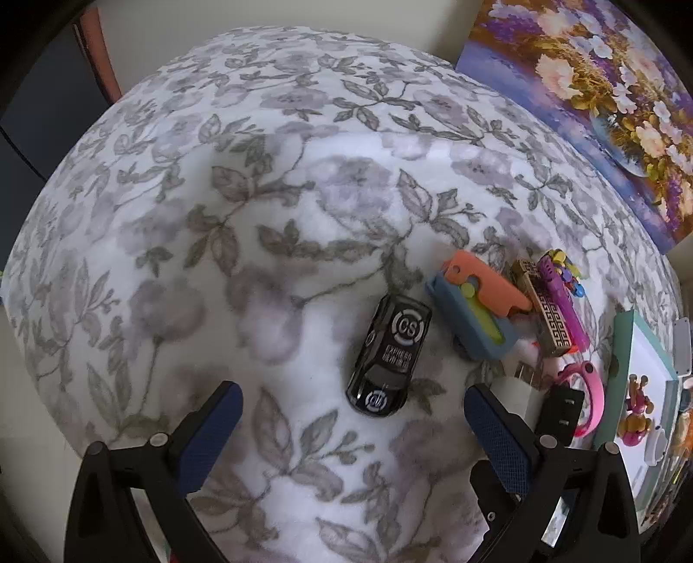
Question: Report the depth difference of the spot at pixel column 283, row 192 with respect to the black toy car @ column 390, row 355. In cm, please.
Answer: ~4.5 cm.

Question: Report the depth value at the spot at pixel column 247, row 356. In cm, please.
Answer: ~14.7 cm.

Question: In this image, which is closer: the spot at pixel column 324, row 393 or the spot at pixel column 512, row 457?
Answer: The spot at pixel column 512, row 457.

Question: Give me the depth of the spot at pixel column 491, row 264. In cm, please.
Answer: ~18.1 cm.

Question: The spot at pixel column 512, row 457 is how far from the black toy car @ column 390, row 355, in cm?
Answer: ~7.8 cm.

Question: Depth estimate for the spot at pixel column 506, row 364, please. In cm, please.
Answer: ~16.3 cm.

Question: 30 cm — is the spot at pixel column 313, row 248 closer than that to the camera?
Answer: Yes.

